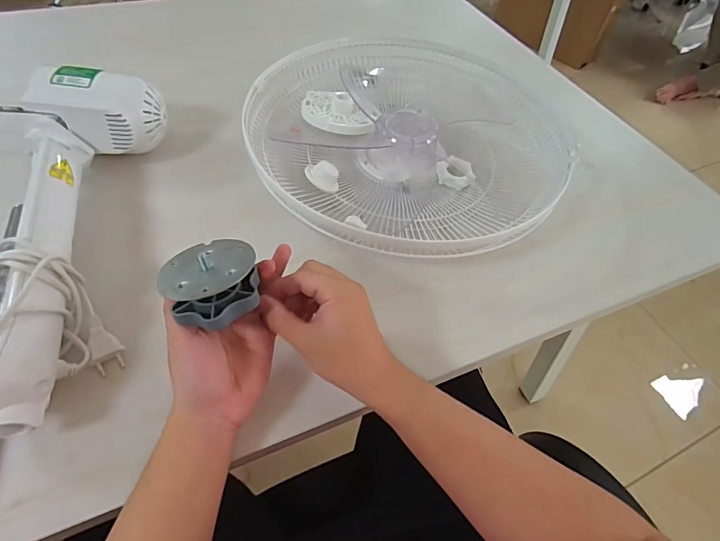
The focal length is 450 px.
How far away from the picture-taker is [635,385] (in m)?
1.379

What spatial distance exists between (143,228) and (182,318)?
0.828 feet

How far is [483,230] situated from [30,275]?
48.6cm

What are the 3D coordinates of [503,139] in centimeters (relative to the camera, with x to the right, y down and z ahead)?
(22.0, -20.3, 67.6)

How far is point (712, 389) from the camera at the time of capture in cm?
143.7

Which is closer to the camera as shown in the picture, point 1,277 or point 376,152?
point 1,277

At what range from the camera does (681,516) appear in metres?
1.263

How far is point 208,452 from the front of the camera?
36.9 centimetres

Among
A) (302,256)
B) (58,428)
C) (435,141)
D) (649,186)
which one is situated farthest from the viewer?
(649,186)

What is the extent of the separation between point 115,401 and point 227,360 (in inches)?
5.33

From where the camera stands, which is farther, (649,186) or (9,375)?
(649,186)

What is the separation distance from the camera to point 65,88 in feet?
1.803

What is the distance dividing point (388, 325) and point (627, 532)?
288 millimetres

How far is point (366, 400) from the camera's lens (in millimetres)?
398

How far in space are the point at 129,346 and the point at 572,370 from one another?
1273mm

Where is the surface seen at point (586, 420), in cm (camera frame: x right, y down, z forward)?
(66.2, 43.4, 134.5)

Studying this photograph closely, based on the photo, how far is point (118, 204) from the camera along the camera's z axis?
1.882ft

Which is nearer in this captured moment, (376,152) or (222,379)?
(222,379)

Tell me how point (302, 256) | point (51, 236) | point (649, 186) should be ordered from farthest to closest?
point (649, 186)
point (302, 256)
point (51, 236)

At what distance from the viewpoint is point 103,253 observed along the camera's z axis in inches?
20.67

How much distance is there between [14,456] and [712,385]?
5.793 feet

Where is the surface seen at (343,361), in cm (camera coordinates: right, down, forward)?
(-1.5, 7.9, 39.7)

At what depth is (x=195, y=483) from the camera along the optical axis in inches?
14.07
